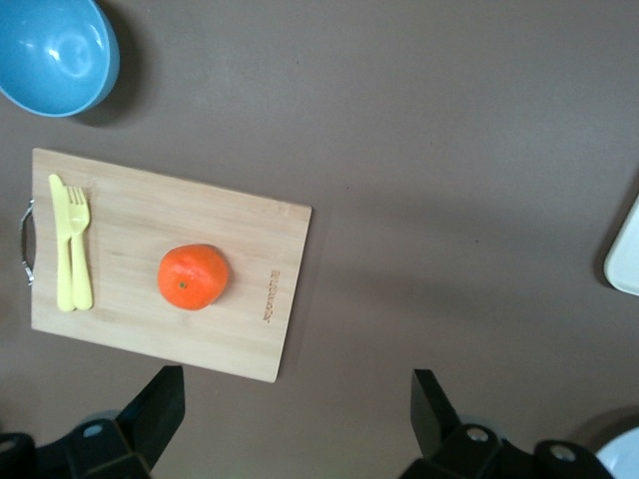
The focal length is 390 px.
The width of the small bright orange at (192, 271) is eight centimetres.
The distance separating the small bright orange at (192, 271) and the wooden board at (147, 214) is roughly ten centimetres.
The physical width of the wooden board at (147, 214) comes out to thirty-three centimetres.
